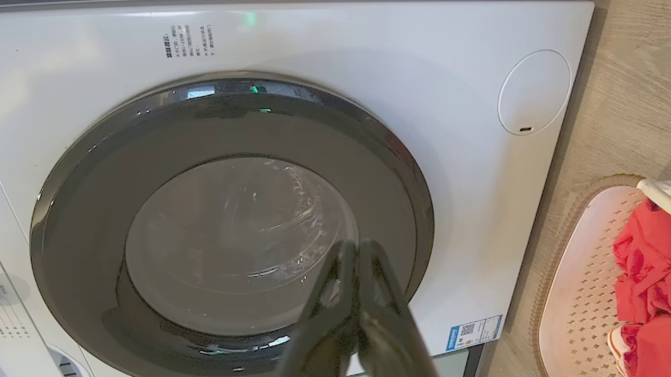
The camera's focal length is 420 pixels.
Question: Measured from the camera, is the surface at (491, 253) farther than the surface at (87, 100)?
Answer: Yep.

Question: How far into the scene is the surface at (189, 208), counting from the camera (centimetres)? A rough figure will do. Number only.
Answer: 52

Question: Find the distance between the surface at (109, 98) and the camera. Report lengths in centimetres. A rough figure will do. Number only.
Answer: 43

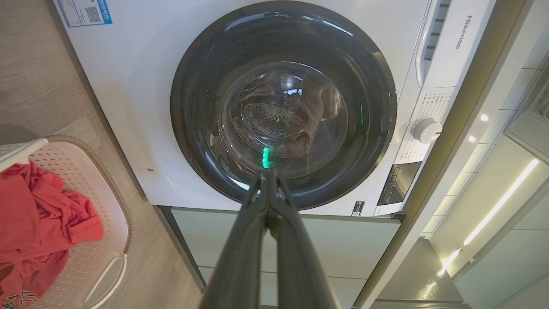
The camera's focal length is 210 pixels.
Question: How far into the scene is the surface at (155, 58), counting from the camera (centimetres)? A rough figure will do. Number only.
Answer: 42

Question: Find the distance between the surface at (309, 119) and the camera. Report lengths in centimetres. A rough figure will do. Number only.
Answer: 47

